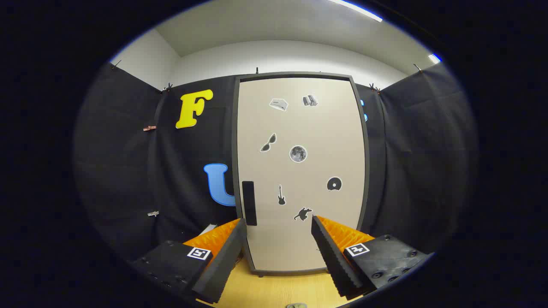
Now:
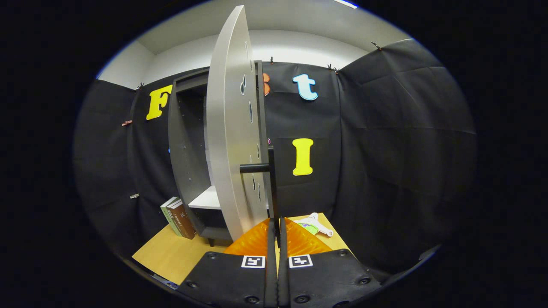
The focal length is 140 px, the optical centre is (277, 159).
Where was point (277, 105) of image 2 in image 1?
hidden
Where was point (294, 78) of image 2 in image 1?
hidden
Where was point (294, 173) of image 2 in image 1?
hidden
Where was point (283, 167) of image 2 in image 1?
hidden
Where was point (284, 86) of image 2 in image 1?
hidden
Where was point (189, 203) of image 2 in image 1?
hidden
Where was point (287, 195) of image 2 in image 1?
hidden
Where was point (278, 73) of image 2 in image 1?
hidden
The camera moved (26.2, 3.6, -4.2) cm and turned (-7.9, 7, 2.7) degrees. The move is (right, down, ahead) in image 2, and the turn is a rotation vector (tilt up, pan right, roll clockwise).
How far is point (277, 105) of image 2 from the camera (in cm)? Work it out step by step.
Same point in image 1: hidden, so can't triangulate
Depth by eye ≈ 95.8 cm
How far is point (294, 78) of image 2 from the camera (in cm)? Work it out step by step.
Same point in image 1: hidden, so can't triangulate
Depth by eye ≈ 93.2 cm
